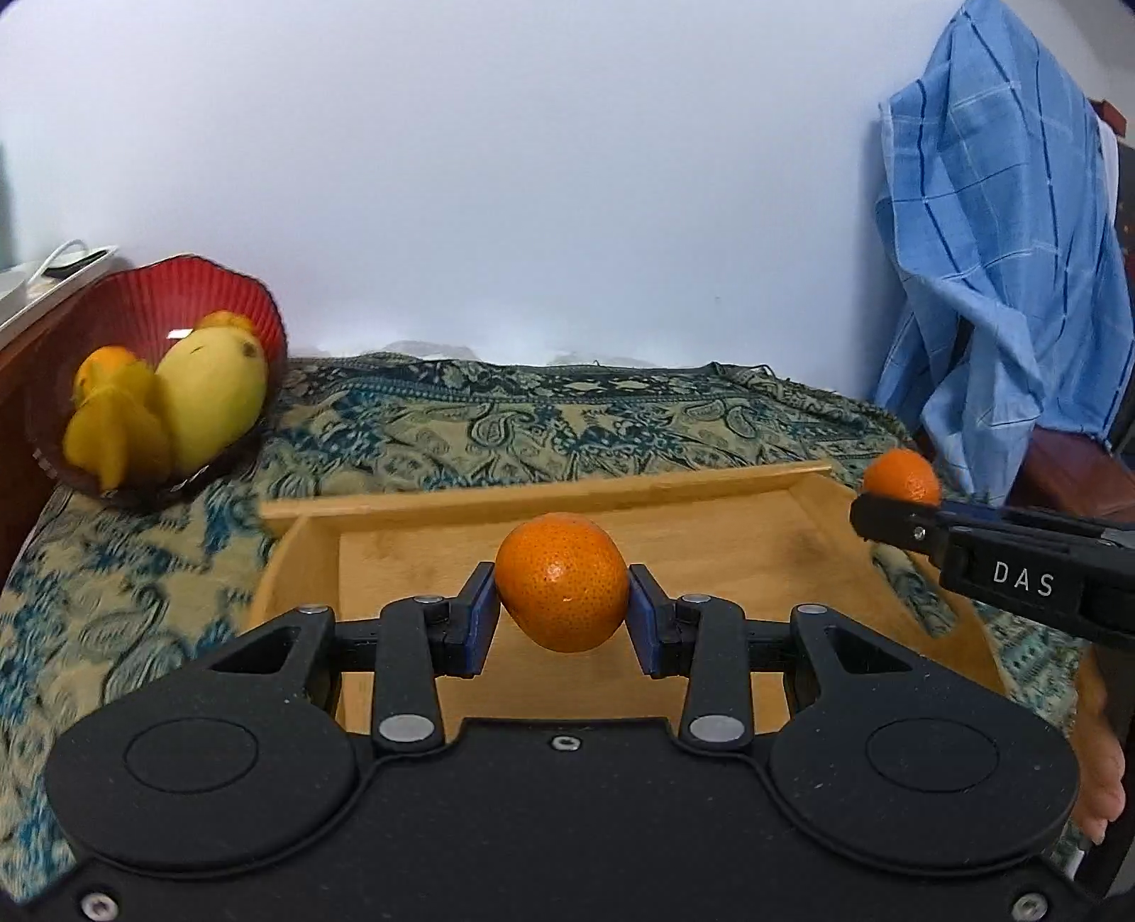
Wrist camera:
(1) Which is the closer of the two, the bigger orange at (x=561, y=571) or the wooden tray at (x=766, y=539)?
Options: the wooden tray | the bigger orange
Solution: the bigger orange
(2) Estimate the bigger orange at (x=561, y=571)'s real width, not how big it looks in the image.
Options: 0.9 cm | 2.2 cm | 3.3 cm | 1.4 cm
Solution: 3.3 cm
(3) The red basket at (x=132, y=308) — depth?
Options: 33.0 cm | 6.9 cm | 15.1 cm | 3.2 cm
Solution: 33.0 cm
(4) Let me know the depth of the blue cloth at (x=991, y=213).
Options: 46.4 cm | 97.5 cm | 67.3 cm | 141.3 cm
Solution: 46.4 cm
